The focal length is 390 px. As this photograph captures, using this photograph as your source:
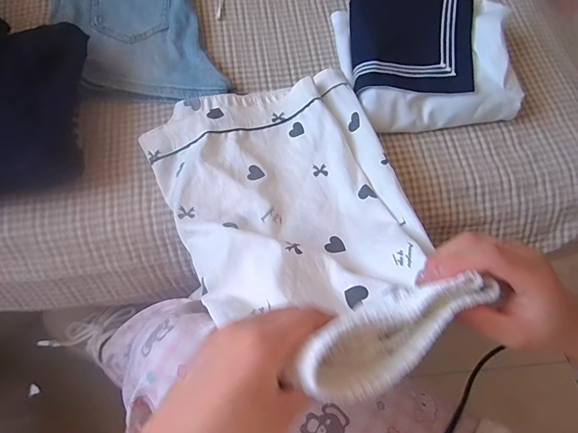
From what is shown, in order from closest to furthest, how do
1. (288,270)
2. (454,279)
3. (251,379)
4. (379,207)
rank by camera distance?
1. (251,379)
2. (454,279)
3. (288,270)
4. (379,207)

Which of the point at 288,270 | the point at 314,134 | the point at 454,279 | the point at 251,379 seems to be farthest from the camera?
the point at 314,134

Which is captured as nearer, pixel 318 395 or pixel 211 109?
pixel 318 395

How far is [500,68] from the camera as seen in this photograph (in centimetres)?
48.4

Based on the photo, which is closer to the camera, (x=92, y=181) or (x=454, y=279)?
(x=454, y=279)

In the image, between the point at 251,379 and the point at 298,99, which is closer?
the point at 251,379

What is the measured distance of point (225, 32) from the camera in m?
0.58

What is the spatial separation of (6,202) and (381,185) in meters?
0.45

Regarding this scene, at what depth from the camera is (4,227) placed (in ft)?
1.57

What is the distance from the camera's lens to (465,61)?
1.616 ft

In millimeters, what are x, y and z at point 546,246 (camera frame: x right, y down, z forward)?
(342, 39, 504)

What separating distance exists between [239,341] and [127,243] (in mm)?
327

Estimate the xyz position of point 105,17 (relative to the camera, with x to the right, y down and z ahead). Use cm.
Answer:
(-26.8, -29.2, 55.9)

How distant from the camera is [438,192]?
49.8 cm

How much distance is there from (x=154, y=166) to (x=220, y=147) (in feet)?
0.28

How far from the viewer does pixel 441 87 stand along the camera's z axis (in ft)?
1.62

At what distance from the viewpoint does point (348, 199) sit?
0.45 metres

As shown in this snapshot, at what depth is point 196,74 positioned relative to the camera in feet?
1.73

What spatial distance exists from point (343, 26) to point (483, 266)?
0.44 m

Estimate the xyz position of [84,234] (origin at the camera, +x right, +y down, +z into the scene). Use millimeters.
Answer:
(-250, 21, 486)

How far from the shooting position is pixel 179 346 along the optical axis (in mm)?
318

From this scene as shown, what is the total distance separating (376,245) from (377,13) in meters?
0.37

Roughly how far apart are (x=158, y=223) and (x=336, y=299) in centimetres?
25.3
